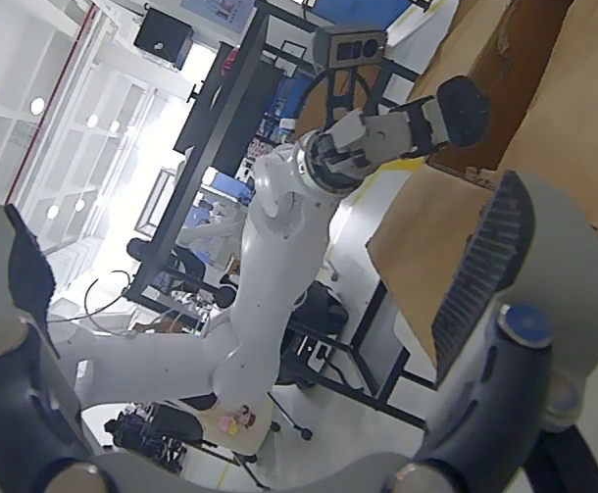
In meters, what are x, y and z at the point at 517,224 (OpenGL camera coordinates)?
(0.039, 0.003, -0.088)

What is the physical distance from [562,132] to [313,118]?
90.3 centimetres

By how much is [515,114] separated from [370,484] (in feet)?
1.732

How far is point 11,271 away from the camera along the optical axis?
0.303 ft

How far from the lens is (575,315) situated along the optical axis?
79 mm

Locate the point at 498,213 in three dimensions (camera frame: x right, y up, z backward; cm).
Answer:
(3.9, 0.6, -9.7)

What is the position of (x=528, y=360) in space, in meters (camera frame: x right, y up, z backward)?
(0.032, -0.016, -0.072)

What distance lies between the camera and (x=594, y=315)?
0.079 m

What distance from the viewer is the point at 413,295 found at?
40.6 cm

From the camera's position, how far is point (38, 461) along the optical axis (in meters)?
0.068

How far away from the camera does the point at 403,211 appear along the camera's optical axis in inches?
20.48

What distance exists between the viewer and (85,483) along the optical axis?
0.204 feet

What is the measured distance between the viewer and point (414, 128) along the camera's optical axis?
15.82 inches

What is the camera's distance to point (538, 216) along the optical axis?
0.085m
